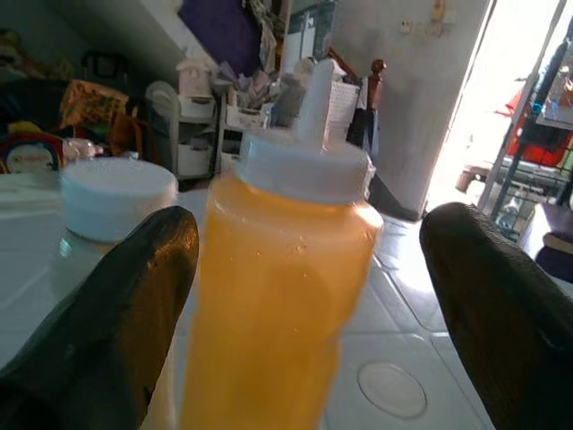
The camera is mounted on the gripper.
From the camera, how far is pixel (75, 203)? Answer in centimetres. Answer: 11 cm.
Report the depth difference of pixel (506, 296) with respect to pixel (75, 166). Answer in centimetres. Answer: -6 cm.
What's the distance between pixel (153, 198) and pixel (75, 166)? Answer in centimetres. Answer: 3 cm.
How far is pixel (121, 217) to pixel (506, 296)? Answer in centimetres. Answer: 10 cm.
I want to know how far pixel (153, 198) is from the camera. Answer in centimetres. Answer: 11 cm.
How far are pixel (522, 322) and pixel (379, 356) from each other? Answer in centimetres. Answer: 24 cm.
